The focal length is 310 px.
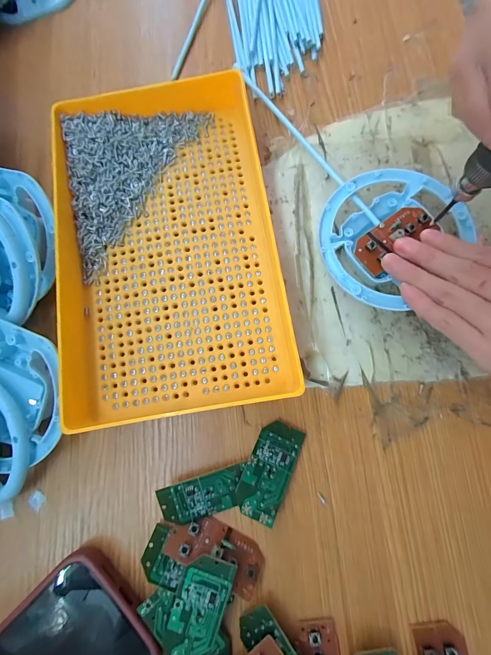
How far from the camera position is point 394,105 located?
267 mm

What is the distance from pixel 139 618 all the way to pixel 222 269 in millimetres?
225

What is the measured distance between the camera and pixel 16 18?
309mm

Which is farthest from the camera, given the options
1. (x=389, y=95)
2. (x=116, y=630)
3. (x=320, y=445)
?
(x=389, y=95)

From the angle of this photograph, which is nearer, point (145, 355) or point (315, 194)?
point (145, 355)

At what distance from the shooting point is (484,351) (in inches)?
7.02

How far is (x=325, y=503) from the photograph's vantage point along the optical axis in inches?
8.02

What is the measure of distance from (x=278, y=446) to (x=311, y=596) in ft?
0.302

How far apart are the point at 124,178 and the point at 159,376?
15.5cm

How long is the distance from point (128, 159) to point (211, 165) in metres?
0.064

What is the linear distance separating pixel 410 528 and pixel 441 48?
0.384m

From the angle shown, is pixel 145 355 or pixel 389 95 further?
pixel 389 95

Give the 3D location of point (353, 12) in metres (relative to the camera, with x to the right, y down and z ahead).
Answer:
(0.102, -0.296, 0.294)

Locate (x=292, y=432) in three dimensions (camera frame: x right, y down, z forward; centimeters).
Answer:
(3.2, 7.1, 21.3)

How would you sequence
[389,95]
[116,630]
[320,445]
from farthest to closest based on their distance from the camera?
1. [389,95]
2. [116,630]
3. [320,445]

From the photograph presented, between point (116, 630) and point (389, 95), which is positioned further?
point (389, 95)

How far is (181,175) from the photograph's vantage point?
25.1cm

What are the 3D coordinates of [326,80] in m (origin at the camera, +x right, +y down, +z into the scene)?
(0.072, -0.218, 0.277)

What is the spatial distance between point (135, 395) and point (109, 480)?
63 mm

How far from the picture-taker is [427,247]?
0.208m

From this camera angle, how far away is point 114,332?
0.227 meters

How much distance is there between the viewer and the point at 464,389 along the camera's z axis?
21.6 cm

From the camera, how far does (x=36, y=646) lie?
0.221m
